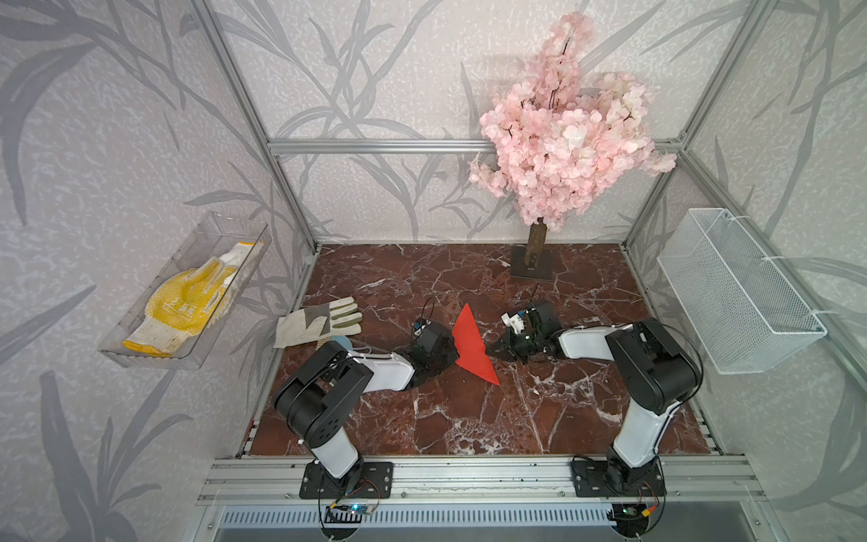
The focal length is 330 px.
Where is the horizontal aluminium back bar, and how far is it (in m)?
(279, 147), 0.954 m
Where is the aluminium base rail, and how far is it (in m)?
(230, 481), 0.769 m
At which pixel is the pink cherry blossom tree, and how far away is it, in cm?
(562, 143), 61.0 cm
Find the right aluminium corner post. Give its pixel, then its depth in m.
(757, 11), 0.716 m
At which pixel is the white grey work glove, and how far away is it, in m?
(341, 317), 1.019 m
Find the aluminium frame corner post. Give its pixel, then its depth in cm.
(209, 7), 71.8 cm
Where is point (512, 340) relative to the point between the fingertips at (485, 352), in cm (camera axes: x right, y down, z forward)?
6.3, -4.8, -6.6
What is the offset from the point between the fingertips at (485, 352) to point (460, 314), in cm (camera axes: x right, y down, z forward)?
-6.8, -9.2, 10.4
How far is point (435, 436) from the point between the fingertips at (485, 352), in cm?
24.8
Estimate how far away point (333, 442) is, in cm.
55.5
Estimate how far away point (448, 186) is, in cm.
109.3
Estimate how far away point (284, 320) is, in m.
1.03
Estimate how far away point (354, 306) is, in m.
1.05
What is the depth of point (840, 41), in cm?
59.2
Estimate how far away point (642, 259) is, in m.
1.21
